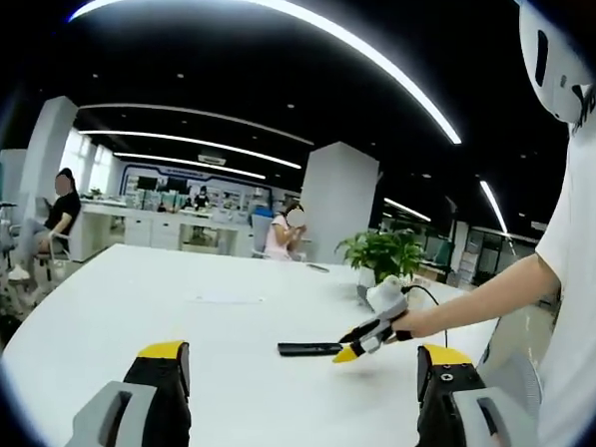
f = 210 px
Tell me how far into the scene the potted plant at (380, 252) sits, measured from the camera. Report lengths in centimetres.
~80.4 centimetres.
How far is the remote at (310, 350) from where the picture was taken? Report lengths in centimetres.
~38.9 centimetres.
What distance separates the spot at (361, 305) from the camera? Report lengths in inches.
~29.2 inches.
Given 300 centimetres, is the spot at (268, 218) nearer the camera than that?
Yes.
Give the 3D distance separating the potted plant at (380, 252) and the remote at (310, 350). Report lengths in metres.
~0.540 metres.
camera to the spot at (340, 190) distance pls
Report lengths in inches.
~123.4 inches.
